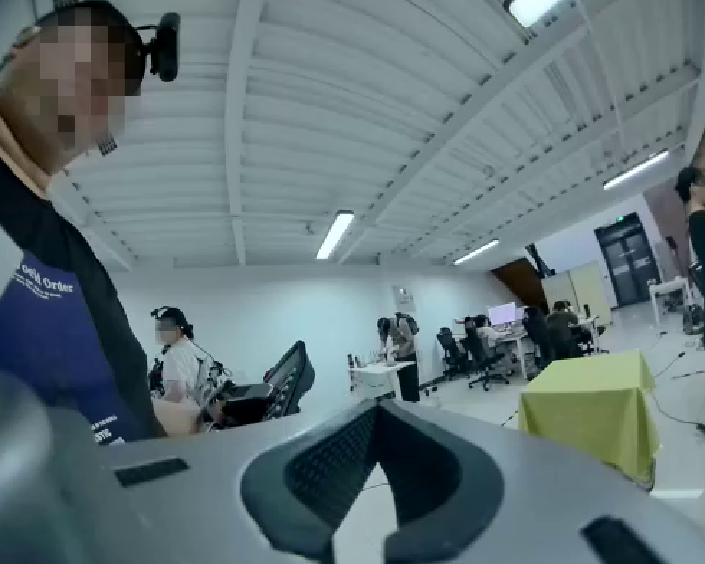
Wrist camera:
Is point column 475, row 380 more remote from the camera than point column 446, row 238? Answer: nope
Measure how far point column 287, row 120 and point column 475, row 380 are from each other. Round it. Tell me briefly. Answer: About 4.1 meters, straight-line.
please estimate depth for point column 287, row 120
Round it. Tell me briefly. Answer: 1.5 meters from the camera.
